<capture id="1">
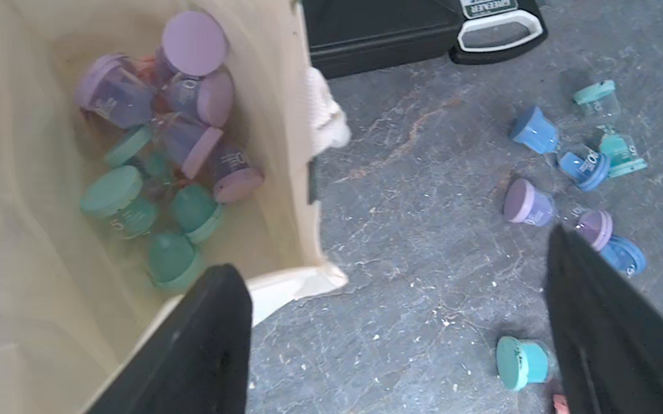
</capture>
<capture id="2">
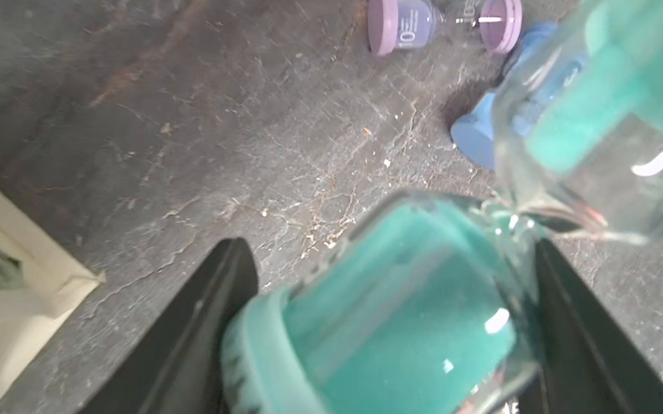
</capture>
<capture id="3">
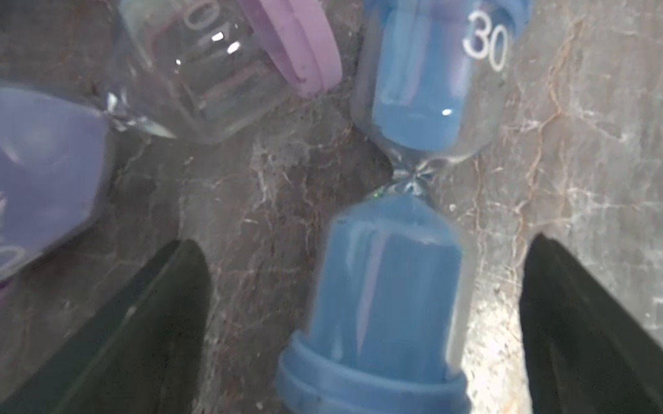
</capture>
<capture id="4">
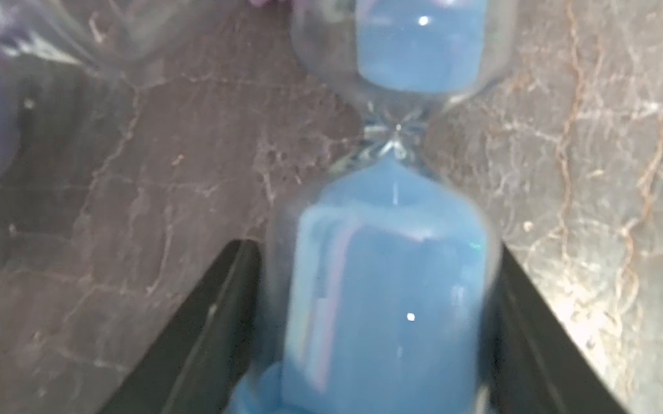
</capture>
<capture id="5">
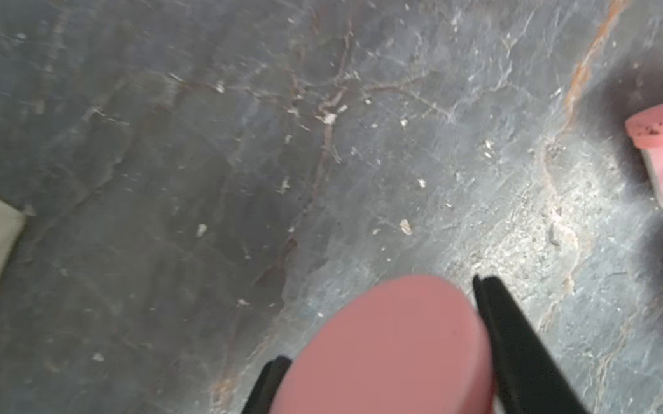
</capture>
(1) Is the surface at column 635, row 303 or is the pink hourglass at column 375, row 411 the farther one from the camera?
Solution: The surface at column 635, row 303
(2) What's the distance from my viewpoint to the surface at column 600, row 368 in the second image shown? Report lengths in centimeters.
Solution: ~6.4 cm
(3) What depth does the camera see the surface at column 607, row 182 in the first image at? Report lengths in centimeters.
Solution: ~47.3 cm
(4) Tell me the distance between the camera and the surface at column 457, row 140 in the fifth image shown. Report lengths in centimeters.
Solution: ~19.0 cm
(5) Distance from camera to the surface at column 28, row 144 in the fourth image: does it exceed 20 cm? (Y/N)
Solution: N
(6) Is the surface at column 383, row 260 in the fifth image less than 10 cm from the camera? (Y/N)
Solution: N
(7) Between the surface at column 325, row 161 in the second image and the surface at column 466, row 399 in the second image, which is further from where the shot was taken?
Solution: The surface at column 325, row 161 in the second image
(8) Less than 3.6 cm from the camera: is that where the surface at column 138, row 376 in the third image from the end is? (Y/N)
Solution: N
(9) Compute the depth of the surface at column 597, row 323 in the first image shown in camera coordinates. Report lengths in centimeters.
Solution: ~7.5 cm
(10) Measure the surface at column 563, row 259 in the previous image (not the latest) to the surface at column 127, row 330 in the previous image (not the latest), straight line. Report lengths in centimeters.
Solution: ~10.0 cm
